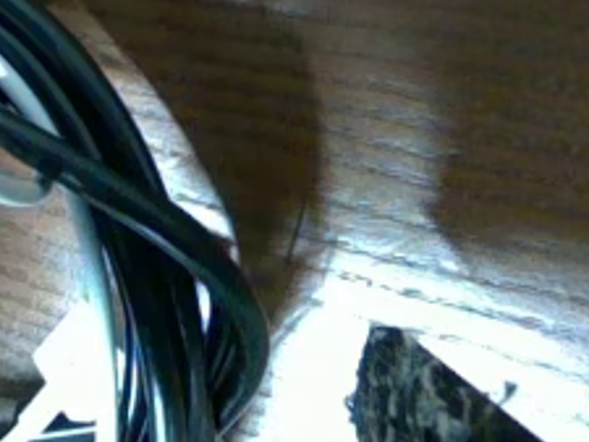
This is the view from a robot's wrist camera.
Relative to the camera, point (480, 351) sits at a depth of 124 mm.
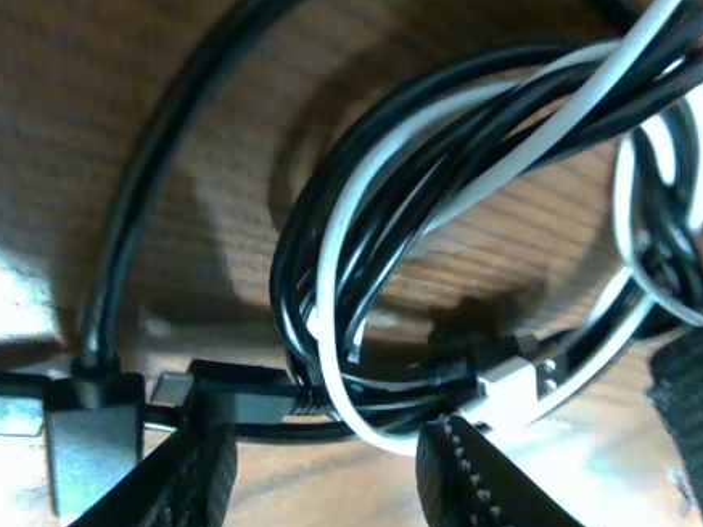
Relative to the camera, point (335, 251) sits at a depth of 84 mm.
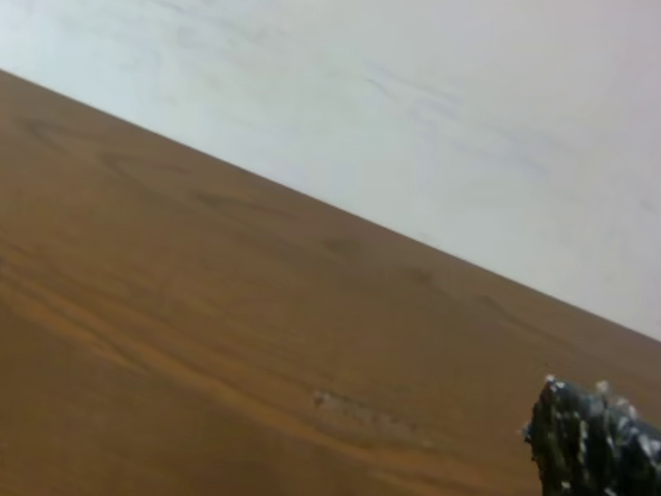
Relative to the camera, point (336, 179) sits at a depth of 605 mm.
